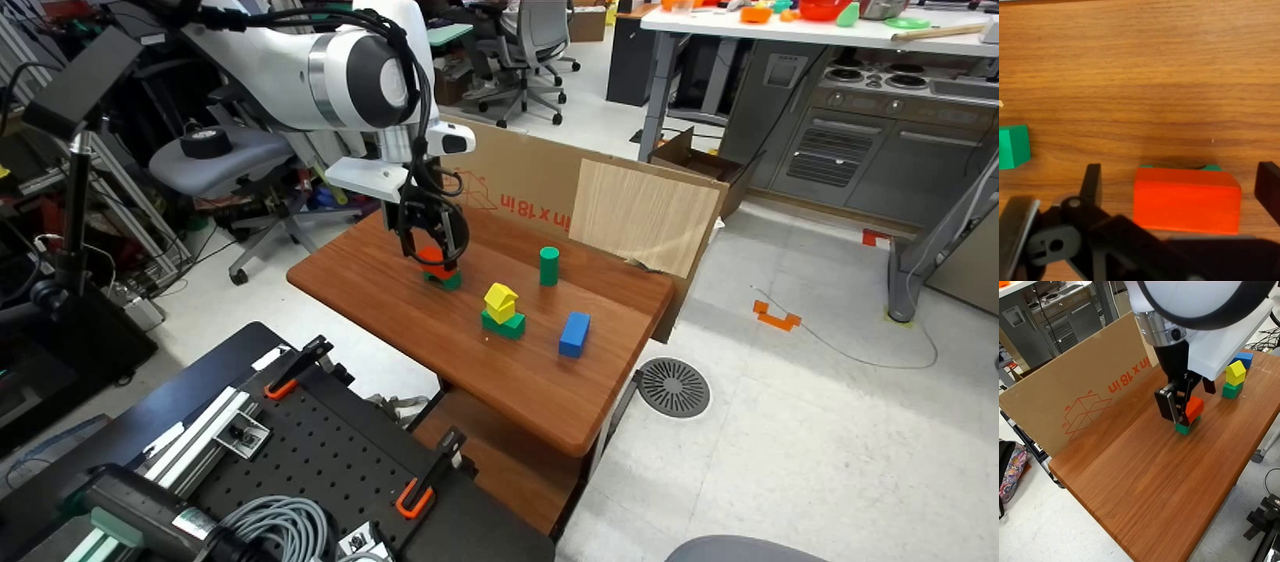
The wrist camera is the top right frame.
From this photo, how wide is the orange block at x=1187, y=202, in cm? Approximately 4.0 centimeters.
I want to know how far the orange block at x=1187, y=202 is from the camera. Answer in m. I'd estimate 0.174 meters.
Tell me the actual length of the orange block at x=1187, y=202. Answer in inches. It's about 2.5 inches long.
